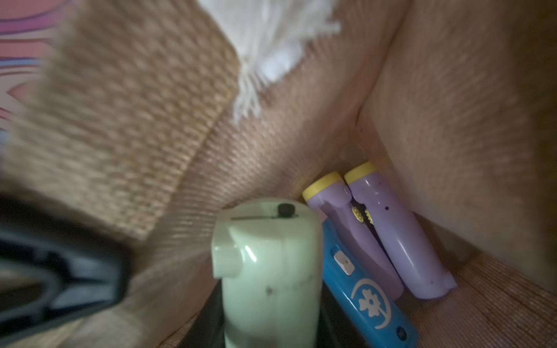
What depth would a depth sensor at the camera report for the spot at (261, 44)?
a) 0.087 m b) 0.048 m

b

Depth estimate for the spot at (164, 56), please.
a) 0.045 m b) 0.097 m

a

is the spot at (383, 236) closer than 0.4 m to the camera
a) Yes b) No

a

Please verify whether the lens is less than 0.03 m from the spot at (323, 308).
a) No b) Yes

a

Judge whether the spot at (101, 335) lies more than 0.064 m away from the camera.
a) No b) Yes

b

